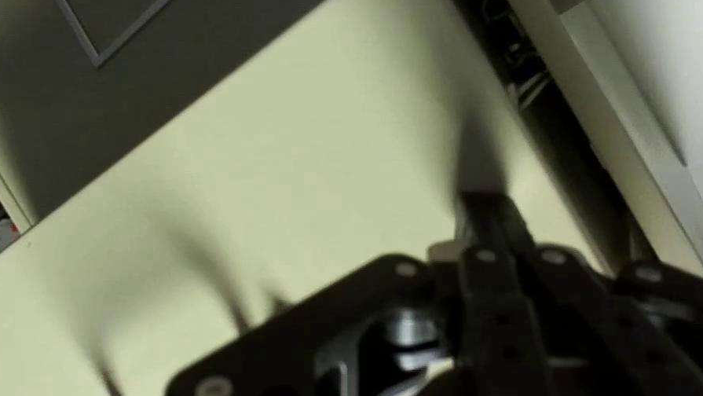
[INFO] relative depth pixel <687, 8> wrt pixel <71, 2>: 25.9 centimeters
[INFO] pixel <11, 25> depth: 38.1 centimeters
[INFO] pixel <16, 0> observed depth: 37.5 centimeters
